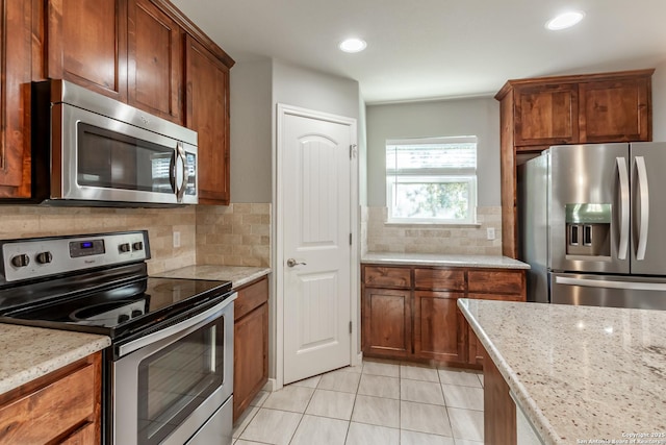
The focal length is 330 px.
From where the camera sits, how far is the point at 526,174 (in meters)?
2.83

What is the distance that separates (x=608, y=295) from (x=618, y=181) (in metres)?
0.78

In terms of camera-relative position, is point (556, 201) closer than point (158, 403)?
No

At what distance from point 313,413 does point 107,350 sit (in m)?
1.47

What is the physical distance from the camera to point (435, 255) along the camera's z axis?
311cm

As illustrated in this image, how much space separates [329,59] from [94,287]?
6.61ft

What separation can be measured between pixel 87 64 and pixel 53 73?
0.18 metres

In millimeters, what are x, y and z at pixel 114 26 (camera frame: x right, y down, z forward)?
(-981, -880, 1494)

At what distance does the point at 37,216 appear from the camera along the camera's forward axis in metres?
1.45

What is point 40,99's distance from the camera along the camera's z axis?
117 centimetres

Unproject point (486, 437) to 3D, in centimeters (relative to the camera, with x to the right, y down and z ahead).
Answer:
(60, 84, 130)

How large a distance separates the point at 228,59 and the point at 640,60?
3.01 metres

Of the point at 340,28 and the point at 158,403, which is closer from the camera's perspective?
the point at 158,403

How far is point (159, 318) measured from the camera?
4.09 ft

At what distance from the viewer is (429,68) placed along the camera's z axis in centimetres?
258

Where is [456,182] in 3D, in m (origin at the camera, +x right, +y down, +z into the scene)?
(1.24, -0.40, 3.34)

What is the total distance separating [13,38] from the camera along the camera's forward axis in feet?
3.54

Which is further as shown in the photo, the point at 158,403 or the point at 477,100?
the point at 477,100

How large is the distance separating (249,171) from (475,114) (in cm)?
225

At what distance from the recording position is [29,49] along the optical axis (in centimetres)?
114

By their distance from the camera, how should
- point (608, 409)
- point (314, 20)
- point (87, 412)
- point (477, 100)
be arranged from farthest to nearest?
point (477, 100) → point (314, 20) → point (87, 412) → point (608, 409)

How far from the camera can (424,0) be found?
1.74 m

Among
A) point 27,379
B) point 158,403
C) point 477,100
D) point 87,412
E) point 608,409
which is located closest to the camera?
point 608,409
